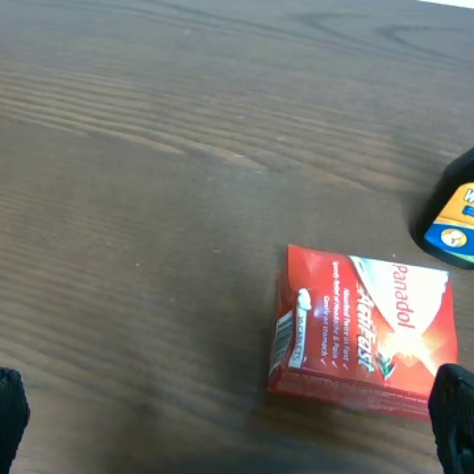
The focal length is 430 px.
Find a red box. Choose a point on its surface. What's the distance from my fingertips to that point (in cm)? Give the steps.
Where the fingertips would meet: at (212, 389), depth ≈ 9.5 cm
Red box: at (365, 337), depth ≈ 19.4 cm
Ahead = object depth − fingertip depth = 19.4 − 9.5 = 9.9 cm
Right of the fingertips ≈ 6.9 cm
Down from the fingertips ≈ 1.2 cm
Straight-line distance = √(ahead² + right² + down²) = √(9.9² + 6.9² + 1.2²) = 12.1 cm
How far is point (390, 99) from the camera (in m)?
0.371
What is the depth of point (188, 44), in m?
0.412
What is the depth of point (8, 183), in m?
0.289
